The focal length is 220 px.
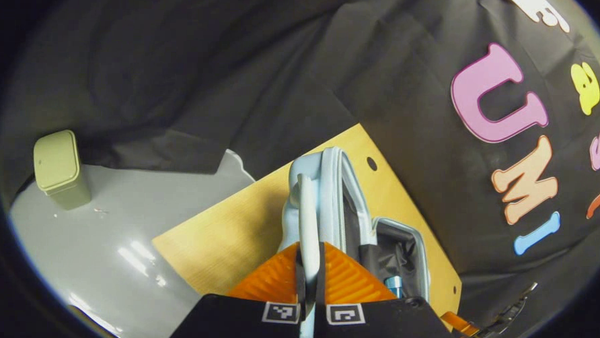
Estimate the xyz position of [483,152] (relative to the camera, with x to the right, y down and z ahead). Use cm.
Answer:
(59.8, -5.2, 51.8)

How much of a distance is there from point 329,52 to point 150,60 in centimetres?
57.4

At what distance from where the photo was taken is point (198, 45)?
1.274 feet

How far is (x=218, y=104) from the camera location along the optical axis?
2.312 ft

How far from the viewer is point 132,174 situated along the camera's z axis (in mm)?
743

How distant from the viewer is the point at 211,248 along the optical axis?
0.228 metres

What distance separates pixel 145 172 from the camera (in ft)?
2.610

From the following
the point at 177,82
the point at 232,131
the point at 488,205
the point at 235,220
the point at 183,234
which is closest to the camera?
the point at 183,234

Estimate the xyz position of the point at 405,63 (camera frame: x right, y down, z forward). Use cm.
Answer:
(33.4, -38.2, 55.5)

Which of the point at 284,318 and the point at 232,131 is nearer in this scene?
the point at 284,318

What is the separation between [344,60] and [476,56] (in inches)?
18.01

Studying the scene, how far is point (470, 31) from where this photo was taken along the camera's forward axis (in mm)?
360

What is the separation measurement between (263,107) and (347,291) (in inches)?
33.67

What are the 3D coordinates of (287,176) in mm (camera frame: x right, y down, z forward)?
(-22, 16, 382)

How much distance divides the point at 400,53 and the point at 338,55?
0.708 ft

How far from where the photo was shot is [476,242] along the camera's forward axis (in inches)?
25.21

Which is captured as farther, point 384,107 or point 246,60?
point 384,107

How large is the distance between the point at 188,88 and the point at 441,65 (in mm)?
778

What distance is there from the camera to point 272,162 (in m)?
1.045

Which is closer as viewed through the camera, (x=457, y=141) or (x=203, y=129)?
(x=457, y=141)

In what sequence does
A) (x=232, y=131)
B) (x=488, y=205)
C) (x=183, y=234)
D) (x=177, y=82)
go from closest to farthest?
(x=183, y=234), (x=177, y=82), (x=488, y=205), (x=232, y=131)

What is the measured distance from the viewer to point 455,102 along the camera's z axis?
515 millimetres

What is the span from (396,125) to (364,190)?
310 millimetres
